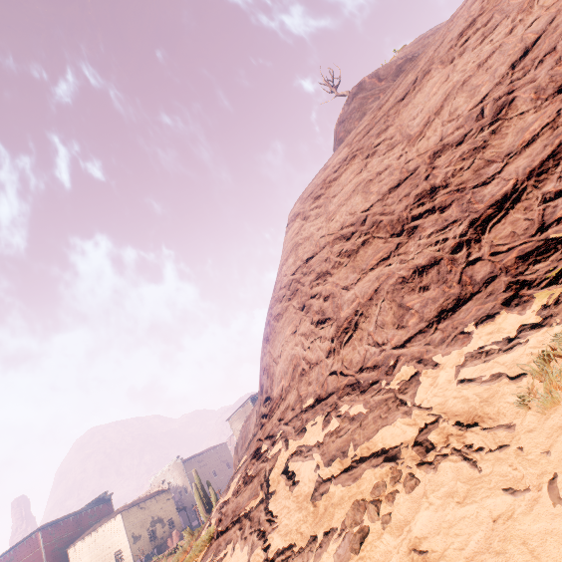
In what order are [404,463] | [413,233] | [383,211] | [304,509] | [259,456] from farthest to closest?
[383,211], [259,456], [413,233], [304,509], [404,463]

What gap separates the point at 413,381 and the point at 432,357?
0.36m

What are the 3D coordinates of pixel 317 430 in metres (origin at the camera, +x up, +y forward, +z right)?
(-2.25, 4.76, 0.56)

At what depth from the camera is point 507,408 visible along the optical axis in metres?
2.09

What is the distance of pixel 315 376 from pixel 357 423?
7.88ft

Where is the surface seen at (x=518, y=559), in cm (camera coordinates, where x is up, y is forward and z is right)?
(-118, 132, 101)

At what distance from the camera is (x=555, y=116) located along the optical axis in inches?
167

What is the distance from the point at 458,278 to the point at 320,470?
2.97 metres

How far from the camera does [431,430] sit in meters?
2.63

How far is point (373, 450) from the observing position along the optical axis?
125 inches

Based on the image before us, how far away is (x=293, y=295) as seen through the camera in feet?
29.8

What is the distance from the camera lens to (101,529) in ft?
145

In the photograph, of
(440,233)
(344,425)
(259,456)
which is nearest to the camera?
(344,425)

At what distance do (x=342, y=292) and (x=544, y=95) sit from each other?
451 cm

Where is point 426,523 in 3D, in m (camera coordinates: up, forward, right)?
(-1.47, 1.90, 0.89)

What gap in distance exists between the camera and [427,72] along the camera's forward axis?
9.05 m

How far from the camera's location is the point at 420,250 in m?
5.27

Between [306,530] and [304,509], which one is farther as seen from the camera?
[304,509]

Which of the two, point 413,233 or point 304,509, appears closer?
point 304,509

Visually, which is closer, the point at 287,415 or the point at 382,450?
the point at 382,450

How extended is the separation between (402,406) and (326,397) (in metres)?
2.15

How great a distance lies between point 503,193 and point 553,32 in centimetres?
334

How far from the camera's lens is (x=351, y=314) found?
19.9ft
